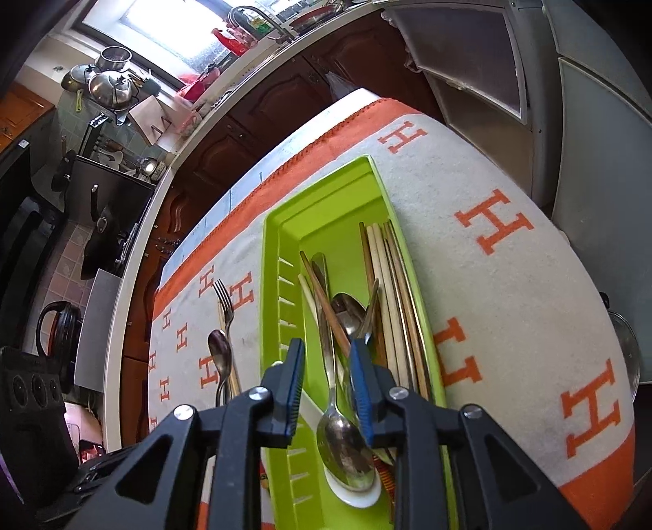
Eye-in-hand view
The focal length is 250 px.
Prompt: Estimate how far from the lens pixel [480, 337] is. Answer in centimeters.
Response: 13.1 centimeters

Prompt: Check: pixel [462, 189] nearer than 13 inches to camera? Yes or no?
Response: yes

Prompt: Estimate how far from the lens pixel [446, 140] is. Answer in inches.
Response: 7.9 inches

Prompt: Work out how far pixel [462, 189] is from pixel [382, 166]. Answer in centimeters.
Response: 9.3 centimeters

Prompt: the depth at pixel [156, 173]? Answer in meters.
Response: 0.914 meters

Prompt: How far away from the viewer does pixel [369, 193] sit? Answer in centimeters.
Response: 21.5 centimeters

